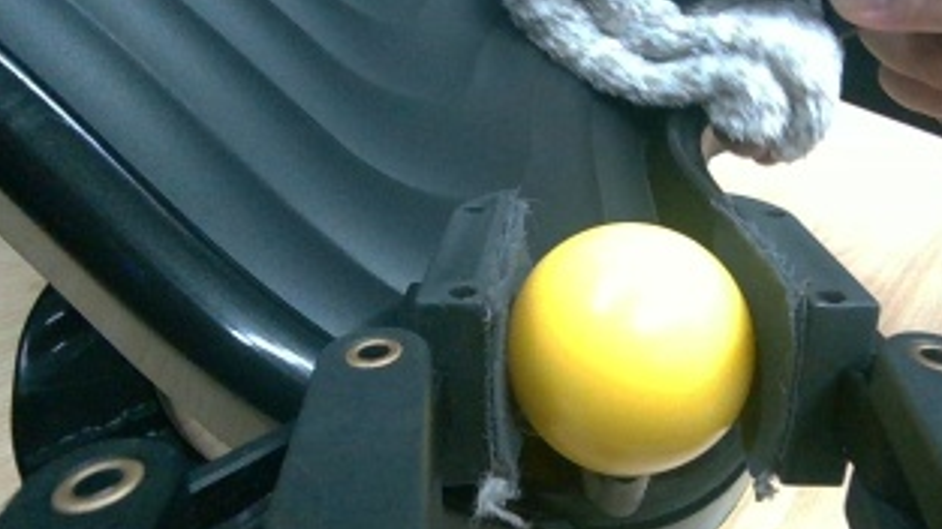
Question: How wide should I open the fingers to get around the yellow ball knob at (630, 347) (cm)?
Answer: 3.4

